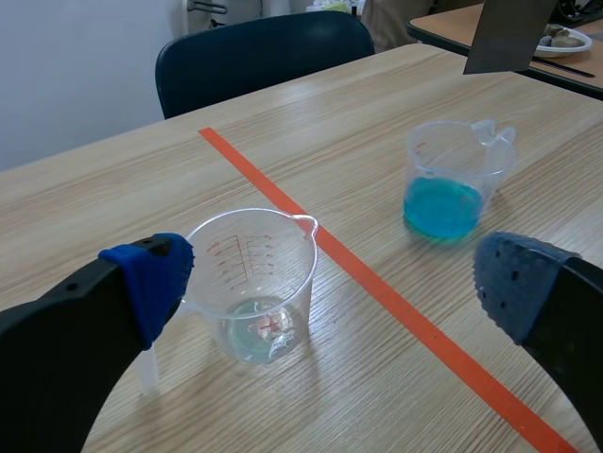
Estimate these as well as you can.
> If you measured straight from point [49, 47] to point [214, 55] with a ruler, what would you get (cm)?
Roughly 73.8 cm.
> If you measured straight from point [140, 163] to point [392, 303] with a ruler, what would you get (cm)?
Roughly 36.1 cm.
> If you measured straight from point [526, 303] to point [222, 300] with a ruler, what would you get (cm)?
Roughly 25.0 cm.
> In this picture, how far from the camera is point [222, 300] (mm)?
About 303 mm from the camera.
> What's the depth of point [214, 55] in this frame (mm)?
Point [214, 55] sits about 612 mm away.
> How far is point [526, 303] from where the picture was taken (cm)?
8.8 cm or so.
